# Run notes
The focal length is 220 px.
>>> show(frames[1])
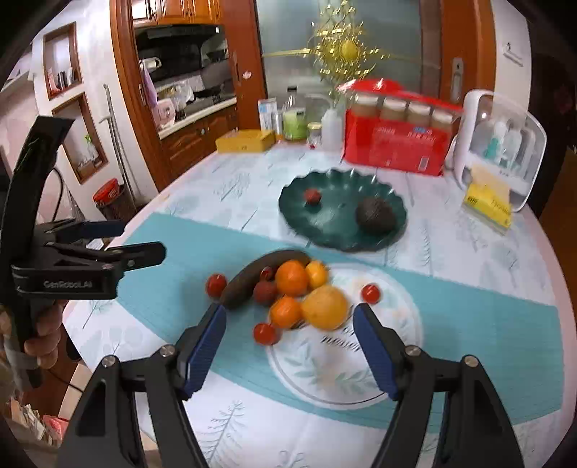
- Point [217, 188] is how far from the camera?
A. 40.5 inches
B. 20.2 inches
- B
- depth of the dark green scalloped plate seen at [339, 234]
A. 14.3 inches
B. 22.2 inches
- A
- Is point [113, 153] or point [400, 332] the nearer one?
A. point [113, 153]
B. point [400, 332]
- B
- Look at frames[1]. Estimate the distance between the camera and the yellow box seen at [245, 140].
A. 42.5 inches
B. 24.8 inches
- B
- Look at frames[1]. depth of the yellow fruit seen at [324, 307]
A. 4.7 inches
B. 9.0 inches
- B
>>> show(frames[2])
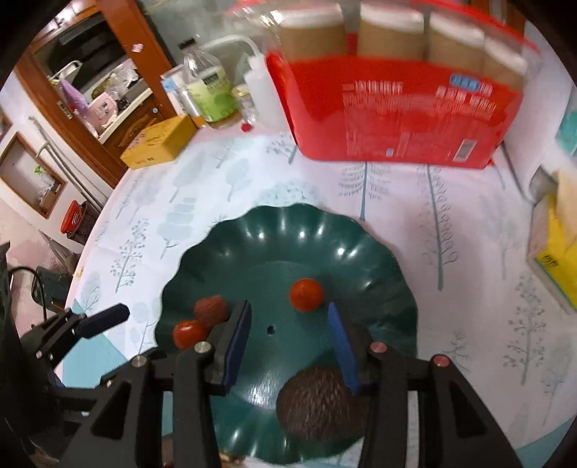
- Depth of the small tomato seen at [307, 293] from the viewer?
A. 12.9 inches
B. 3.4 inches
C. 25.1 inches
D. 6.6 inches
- D
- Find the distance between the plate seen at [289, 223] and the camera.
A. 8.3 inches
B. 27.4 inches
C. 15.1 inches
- A
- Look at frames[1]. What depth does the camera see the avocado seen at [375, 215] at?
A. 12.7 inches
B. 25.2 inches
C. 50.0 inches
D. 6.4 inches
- A
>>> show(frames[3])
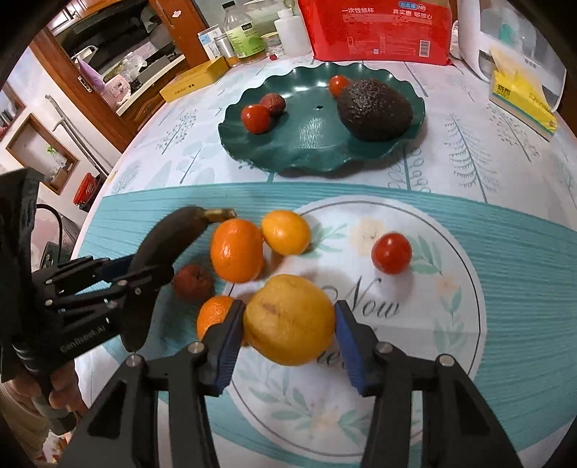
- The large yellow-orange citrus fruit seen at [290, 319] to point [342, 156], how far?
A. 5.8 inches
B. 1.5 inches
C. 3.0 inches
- A
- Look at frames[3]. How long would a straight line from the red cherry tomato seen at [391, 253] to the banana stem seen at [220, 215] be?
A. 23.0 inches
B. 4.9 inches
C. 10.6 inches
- B
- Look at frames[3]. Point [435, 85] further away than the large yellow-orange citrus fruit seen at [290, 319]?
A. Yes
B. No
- A
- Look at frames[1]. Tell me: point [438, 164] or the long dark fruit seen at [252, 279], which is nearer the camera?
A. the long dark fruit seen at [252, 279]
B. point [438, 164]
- A
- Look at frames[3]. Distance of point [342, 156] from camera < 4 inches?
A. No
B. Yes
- A
